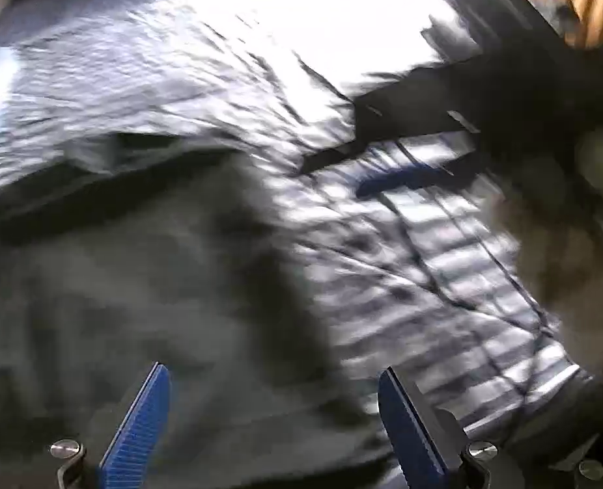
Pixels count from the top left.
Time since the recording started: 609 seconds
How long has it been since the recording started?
It has been 609 seconds since the recording started.
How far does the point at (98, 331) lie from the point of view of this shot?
Roughly 19.0 centimeters
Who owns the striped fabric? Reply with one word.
Unknown
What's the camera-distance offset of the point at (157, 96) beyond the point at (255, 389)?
Roughly 21.4 centimeters
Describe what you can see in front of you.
A large piece of dark grey-green material fills much of the left side, next to a light and dark striped fabric with cords across it. A black device with a blue part reaches in from the upper right, and your two blue-padded gripper fingers are at the bottom. The view is blurry, with a very bright area near the top.
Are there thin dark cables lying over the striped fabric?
Yes, thin dark cables run across the striped fabric.
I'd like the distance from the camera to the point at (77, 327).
Roughly 19.0 centimeters
